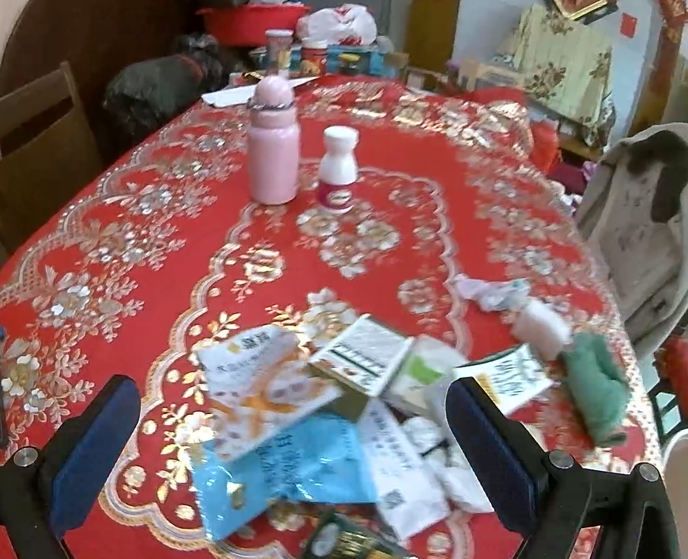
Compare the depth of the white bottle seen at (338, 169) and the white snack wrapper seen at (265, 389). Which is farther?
white bottle
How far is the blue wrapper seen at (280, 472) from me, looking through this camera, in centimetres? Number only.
20.8
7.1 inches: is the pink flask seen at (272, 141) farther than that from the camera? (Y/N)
Y
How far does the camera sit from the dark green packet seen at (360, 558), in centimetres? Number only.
17.4
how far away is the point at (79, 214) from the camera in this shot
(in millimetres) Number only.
421
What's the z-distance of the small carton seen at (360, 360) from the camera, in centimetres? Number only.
25.4
